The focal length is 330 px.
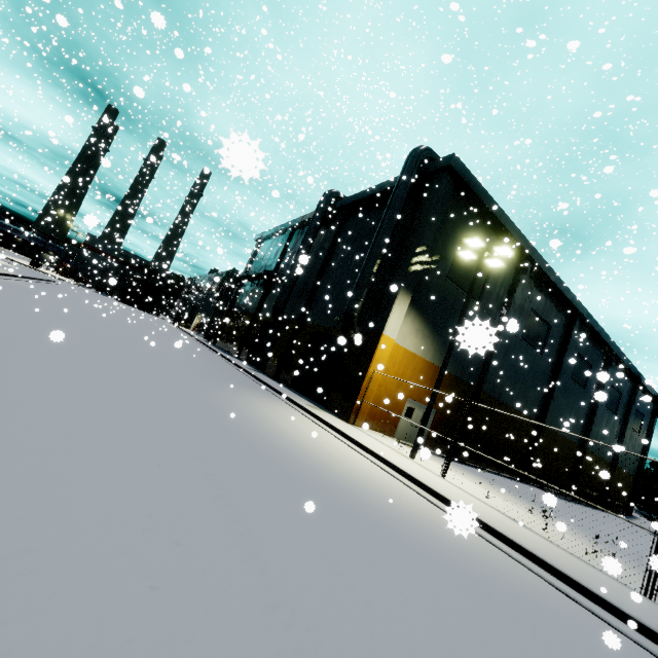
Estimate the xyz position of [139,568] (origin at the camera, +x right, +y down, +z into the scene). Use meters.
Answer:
(-1.61, 2.03, 2.80)

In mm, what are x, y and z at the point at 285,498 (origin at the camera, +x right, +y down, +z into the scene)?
(-720, 2785, 5418)

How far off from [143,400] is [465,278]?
19671 mm

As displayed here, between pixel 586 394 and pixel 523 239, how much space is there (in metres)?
20.6

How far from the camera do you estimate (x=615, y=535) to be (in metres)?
17.4

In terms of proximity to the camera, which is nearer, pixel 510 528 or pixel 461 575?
pixel 461 575

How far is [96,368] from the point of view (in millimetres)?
8609

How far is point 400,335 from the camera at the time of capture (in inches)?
733

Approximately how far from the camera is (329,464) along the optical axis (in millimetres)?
8633

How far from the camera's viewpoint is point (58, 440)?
14.1 feet

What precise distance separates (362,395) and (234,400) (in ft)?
23.5

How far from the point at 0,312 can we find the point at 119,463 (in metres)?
10.4

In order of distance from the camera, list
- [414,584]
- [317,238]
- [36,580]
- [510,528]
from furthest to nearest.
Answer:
[317,238]
[510,528]
[414,584]
[36,580]

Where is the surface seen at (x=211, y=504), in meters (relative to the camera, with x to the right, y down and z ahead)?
(-1.54, 2.29, 4.30)

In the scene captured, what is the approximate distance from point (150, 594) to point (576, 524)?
1938 centimetres

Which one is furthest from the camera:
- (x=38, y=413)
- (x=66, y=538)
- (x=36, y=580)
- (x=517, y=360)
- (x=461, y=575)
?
(x=517, y=360)

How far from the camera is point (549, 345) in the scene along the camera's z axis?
91.7 ft

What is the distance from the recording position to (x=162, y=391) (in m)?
9.11

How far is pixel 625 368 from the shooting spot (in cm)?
3641

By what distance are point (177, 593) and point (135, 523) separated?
95 centimetres

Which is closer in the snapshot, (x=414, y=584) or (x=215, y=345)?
(x=414, y=584)

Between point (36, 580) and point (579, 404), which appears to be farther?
point (579, 404)

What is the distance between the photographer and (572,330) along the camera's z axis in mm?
28844
